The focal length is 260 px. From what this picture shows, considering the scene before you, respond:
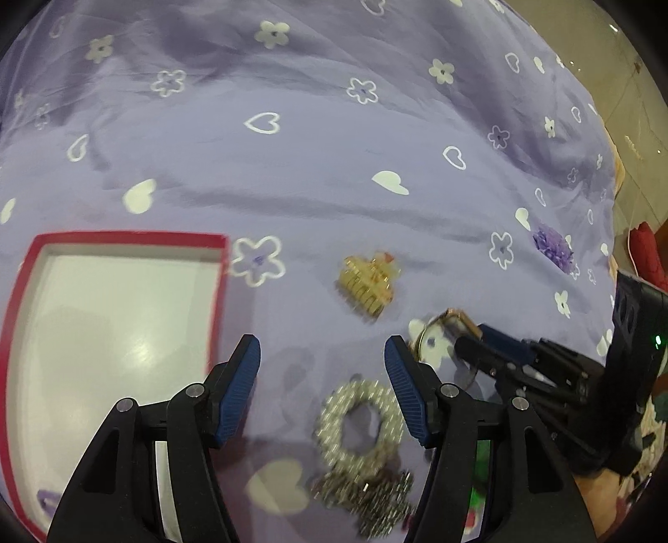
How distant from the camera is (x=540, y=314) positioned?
209mm

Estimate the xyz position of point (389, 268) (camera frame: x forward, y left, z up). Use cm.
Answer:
(17.1, -4.5, 0.5)

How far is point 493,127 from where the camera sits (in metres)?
0.299

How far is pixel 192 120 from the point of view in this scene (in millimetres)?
213

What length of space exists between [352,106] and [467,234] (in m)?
0.200

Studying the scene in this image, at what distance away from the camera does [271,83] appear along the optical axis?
0.793 feet

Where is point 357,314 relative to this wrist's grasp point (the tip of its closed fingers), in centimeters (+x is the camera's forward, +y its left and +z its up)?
(4.6, -2.4, 0.7)

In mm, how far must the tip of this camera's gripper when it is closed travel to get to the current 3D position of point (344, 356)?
38

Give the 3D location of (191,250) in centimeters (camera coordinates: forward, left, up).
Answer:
(16.8, 9.4, 1.8)

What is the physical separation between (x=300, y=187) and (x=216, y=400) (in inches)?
7.18

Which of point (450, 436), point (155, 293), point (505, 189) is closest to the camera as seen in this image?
point (450, 436)

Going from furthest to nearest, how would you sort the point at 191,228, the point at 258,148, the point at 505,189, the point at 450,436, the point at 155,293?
1. the point at 505,189
2. the point at 258,148
3. the point at 191,228
4. the point at 155,293
5. the point at 450,436

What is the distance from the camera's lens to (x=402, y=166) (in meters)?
0.249

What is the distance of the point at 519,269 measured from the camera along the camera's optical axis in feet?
0.751

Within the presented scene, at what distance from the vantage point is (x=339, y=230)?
20.2 cm

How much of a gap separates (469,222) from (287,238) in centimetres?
18.4

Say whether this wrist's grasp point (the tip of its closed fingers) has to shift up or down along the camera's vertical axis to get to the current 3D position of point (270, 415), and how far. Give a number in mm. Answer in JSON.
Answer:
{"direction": "down", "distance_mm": 48}

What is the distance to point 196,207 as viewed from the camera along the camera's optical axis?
19.4 centimetres

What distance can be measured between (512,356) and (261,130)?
30.0cm

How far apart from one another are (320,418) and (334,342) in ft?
0.167

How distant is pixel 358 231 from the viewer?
20.4cm

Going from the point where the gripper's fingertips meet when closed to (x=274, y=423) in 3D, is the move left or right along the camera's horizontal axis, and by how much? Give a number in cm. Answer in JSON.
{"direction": "left", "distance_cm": 2.8}

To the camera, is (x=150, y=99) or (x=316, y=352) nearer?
(x=316, y=352)

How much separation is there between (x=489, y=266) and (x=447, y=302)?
0.076m

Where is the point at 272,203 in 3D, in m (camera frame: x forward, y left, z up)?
(0.203, 0.041, 0.058)

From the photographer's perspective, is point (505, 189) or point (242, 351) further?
point (505, 189)

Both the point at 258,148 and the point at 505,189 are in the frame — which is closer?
the point at 258,148
